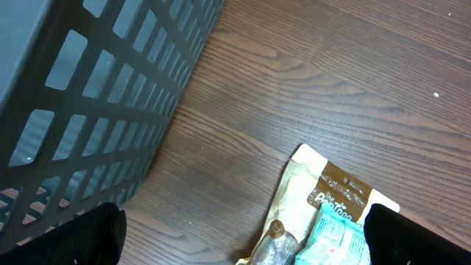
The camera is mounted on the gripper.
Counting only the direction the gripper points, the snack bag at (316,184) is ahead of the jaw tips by 0.179m.
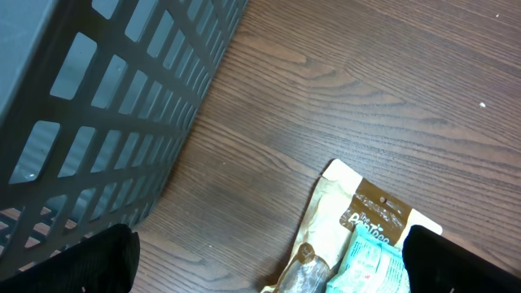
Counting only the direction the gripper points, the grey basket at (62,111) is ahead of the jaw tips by 0.037m.
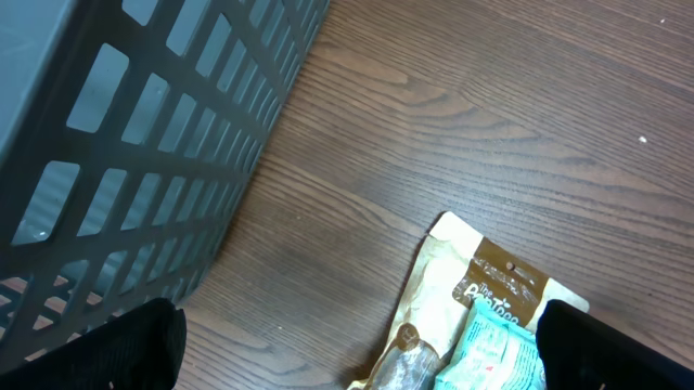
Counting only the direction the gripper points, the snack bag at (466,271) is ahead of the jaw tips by 0.179m.
